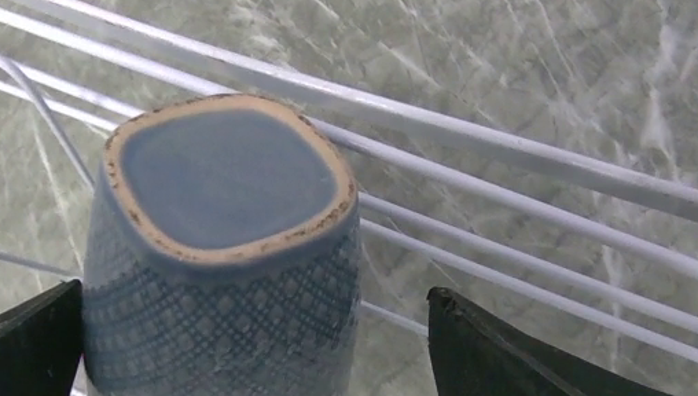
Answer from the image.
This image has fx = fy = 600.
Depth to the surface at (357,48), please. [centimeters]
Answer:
21.8 centimetres.
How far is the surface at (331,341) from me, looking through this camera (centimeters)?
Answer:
11.6 centimetres.
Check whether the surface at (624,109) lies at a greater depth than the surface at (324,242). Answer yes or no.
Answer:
Yes.
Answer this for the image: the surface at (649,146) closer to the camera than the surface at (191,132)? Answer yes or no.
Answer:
No.
